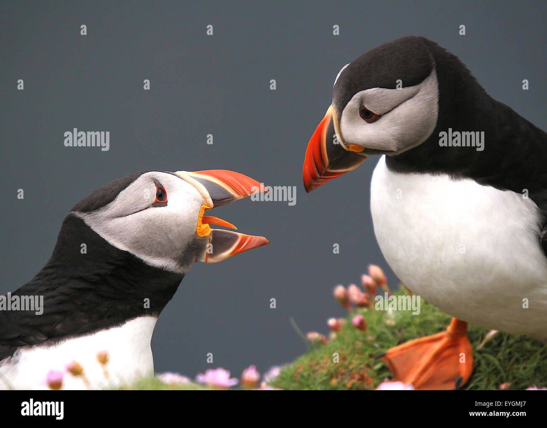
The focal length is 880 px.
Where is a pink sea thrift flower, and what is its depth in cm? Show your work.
Location: (217, 378)
Edge pixels: (196, 376), (238, 381)
Apparent span = sqrt((238 - 196)^2 + (381 - 376)^2) = 42 px
Physical span: about 2.0 cm
Distance = focal length * physical span / apparent span = 880 * 2.0 / 42 = 41.9 cm
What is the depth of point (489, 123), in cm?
47.5
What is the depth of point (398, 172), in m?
0.490
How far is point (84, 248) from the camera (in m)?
0.468
